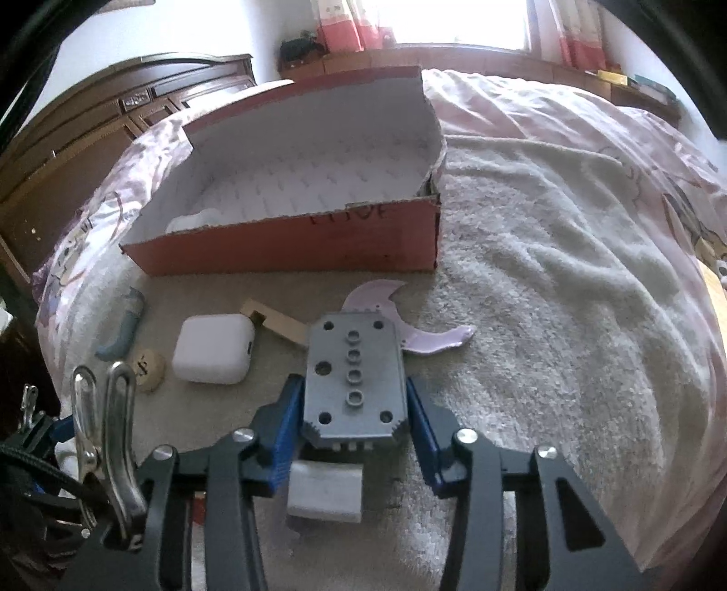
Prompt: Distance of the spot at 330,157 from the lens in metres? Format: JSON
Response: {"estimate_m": 0.256}

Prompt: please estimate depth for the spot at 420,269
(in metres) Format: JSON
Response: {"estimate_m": 0.158}

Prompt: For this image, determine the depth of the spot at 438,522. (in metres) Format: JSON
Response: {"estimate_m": 0.091}

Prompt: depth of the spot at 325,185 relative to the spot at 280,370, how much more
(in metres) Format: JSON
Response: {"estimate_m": 0.080}

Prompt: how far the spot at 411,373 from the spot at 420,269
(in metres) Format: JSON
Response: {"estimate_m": 0.062}

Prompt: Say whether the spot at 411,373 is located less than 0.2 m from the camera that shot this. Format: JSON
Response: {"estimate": true}

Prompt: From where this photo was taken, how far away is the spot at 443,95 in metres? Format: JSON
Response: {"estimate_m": 0.305}

